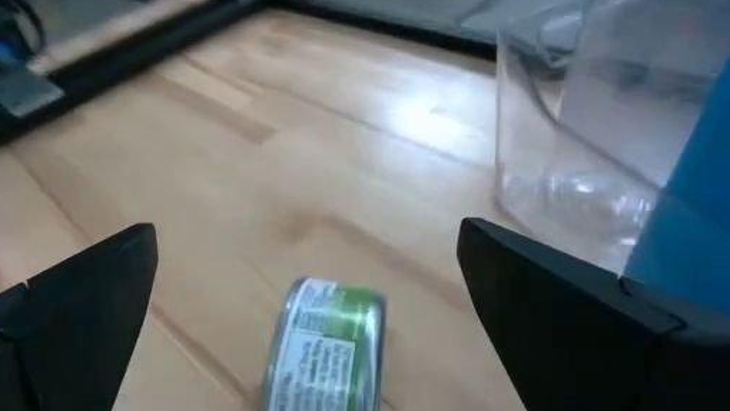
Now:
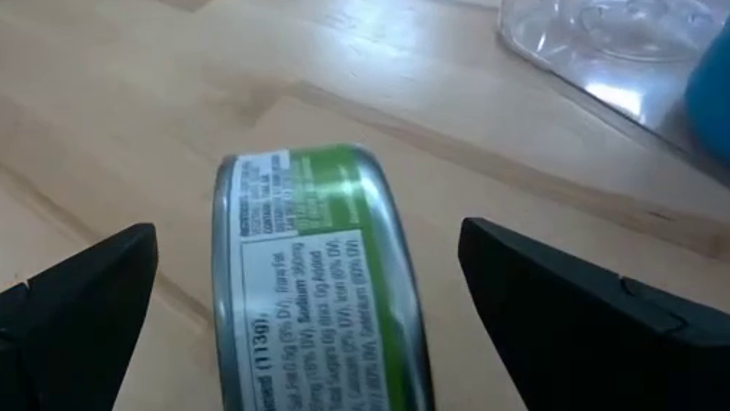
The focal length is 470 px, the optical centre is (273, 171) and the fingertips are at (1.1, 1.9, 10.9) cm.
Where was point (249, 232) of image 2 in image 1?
[296, 326]
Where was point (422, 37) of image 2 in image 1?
[435, 189]
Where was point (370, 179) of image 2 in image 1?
[372, 316]
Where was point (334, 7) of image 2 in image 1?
[368, 154]
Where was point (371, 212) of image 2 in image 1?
[365, 336]
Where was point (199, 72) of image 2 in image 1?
[257, 196]
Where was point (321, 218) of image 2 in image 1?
[337, 330]
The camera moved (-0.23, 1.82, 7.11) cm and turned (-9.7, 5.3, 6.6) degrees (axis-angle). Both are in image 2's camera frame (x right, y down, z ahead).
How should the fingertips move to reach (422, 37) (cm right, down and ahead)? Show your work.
Same point in image 1: (435, 189)
Lens distortion: small
With the camera's turn undone = (435, 189) rotated by (9.7, -5.3, -6.6) degrees = (386, 94)
Shift in y = 94 − 37 = 57 px
Pixels from centre = 94 − 171 = -77 px
Depth = (focal length × move down − pixels from centre × move ahead) ÷ shift = (470 × 1.82 − (-77) × 7.11) ÷ 57 = (855.4 − (-547.47)) ÷ 57 = 1402.87 ÷ 57 = 24.6 cm
Right of the camera = (x − centre x) × depth ÷ focal length = (422 − 273) × 24.6 ÷ 470 = 7.8 cm
Down from the camera = (y − centre y) × depth ÷ focal length = (37 − 171) × 24.6 ÷ 470 = -7.0 cm
From the fingertips = (right, down, depth) − fingertips = (7.8, -7.0, 24.6) − (1.1, 1.9, 10.9) = (6.7, -8.9, 13.7) cm
Is that point where the fingertips would close? no
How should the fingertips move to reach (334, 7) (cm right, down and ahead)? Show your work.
Same point in image 1: (368, 154)
Lens distortion: small
With the camera's turn undone = (368, 154) rotated by (9.7, -5.3, -6.6) degrees = (318, 65)
Shift in y = 65 − 7 = 58 px
Pixels from centre = 65 − 171 = -106 px
Depth = (focal length × move down − pixels from centre × move ahead) ÷ shift = (470 × 1.82 − (-106) × 7.11) ÷ 58 = (855.4 − (-753.66)) ÷ 58 = 1609.06 ÷ 58 = 27.7 cm
Right of the camera = (x − centre x) × depth ÷ focal length = (334 − 273) × 27.7 ÷ 470 = 3.6 cm
Down from the camera = (y − centre y) × depth ÷ focal length = (7 − 171) × 27.7 ÷ 470 = -9.7 cm
From the fingertips = (right, down, depth) − fingertips = (3.6, -9.7, 27.7) − (1.1, 1.9, 10.9) = (2.5, -11.6, 16.8) cm
Is that point where the fingertips would close? no
